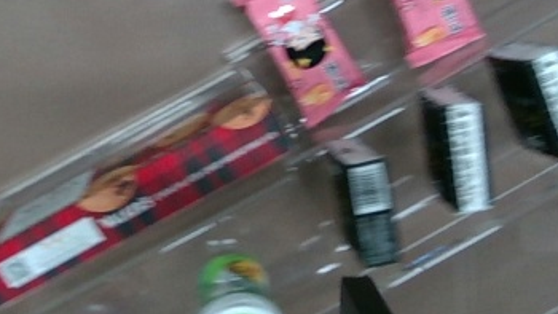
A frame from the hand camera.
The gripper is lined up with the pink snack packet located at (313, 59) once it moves 8.9 centimetres to the right and 2.3 centimetres up.
